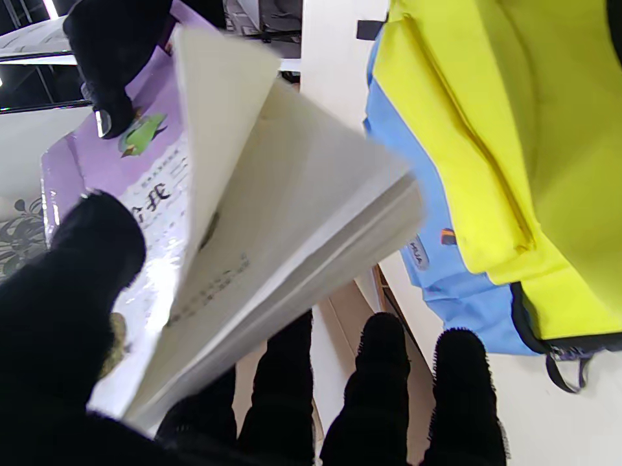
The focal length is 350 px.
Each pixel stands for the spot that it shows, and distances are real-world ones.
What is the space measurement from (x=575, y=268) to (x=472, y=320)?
122 millimetres

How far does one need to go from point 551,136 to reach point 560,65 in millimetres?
43

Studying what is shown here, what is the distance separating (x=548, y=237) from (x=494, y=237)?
0.037 m

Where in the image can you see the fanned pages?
(289,195)

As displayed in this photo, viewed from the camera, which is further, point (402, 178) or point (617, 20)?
point (617, 20)

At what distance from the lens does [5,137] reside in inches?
37.37

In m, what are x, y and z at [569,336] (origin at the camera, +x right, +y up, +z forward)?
(0.182, -0.073, 0.260)

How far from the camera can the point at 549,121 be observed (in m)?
0.235

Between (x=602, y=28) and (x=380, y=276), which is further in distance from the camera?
(x=380, y=276)

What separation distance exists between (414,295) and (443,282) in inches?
7.17

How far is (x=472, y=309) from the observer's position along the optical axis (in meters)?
0.344

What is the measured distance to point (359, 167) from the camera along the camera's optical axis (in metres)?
0.130

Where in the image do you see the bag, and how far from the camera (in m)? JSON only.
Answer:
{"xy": [567, 162], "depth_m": 0.231}

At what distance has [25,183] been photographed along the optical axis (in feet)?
2.712

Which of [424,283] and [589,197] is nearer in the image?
[589,197]

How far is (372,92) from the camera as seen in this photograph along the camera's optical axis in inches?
16.46

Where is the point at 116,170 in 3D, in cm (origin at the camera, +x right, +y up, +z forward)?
(-11.0, 3.5, 19.4)

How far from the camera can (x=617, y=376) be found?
0.843 feet

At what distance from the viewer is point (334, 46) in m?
0.750
